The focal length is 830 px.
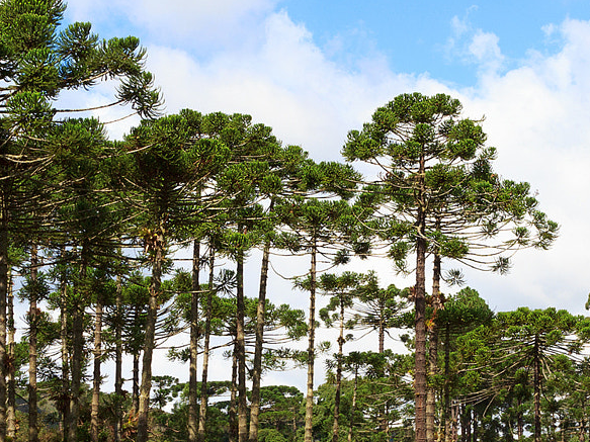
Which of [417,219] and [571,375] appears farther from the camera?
[571,375]

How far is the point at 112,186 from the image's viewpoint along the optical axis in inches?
1252

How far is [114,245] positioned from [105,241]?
84 cm

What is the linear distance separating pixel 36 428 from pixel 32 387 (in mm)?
3889

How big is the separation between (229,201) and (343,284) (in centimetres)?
1081

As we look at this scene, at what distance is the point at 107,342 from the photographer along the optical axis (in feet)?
132

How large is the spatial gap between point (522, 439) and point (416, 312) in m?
25.4

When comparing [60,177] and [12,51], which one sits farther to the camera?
[60,177]

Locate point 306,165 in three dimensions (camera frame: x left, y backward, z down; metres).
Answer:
(-0.58, -36.18, -2.39)

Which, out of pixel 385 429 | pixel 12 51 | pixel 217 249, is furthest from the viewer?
pixel 385 429

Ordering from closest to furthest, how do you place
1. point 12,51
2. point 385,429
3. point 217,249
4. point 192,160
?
point 12,51, point 192,160, point 217,249, point 385,429

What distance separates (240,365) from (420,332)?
596 inches

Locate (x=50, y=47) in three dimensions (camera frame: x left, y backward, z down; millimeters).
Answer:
(7490, -26848, -5388)

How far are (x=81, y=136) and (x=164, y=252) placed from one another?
16.5 ft

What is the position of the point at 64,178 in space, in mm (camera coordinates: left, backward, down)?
(8016, -30417, -1480)

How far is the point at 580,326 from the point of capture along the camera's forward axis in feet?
131

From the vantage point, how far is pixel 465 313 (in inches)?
1570

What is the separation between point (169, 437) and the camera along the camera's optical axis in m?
52.8

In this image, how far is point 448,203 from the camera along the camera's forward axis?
30.0 meters

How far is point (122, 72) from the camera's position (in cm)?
2889

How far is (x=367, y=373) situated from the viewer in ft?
187

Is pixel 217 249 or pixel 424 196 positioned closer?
pixel 424 196

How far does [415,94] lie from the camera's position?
2919 centimetres
